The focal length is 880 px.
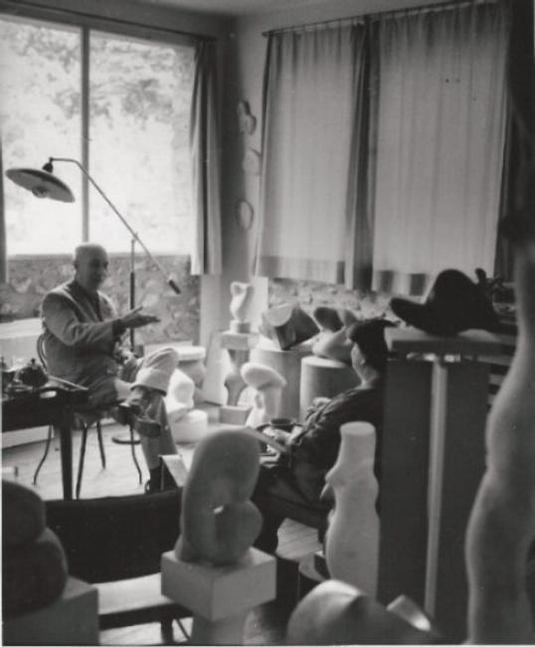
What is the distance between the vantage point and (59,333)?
4523mm

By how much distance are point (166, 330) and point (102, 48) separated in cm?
209

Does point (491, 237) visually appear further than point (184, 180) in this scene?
No

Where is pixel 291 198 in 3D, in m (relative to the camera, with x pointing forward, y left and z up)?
(6.28, -0.17, 0.89)

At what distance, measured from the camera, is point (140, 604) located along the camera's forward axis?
74.7 inches

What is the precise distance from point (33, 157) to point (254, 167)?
1.77m

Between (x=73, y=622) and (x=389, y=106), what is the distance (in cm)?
450

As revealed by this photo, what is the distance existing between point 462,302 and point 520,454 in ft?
1.50

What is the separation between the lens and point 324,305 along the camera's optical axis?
6.11 meters

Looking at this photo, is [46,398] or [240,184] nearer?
[46,398]

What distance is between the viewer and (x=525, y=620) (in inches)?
66.9

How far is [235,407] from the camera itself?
19.8 ft

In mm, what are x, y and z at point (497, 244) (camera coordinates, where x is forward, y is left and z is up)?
(4914, -1287, 442)

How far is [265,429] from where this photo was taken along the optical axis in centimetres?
355

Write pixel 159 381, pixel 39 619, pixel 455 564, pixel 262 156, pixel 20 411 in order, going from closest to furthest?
1. pixel 39 619
2. pixel 455 564
3. pixel 20 411
4. pixel 159 381
5. pixel 262 156

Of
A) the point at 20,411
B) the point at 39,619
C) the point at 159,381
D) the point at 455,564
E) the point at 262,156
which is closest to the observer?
the point at 39,619

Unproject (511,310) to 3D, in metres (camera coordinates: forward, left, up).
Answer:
(2.64, -0.73, 0.04)

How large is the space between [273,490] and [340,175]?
3207 mm

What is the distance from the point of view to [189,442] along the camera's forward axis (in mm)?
5730

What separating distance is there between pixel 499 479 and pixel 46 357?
3.37m

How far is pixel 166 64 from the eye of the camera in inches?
253

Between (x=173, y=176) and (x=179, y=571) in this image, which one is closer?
(x=179, y=571)

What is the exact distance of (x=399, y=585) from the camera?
1993 millimetres
